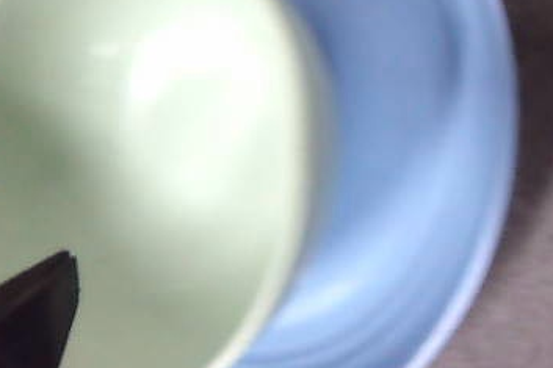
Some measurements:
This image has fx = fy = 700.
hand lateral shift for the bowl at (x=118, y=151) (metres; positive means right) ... -0.07
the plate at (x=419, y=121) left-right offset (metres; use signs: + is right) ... +0.03
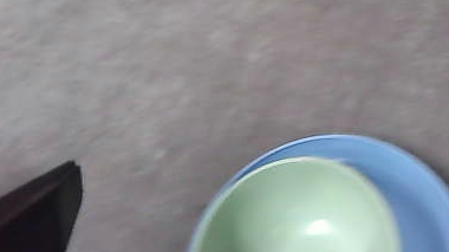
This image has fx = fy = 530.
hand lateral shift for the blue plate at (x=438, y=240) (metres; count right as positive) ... +0.11
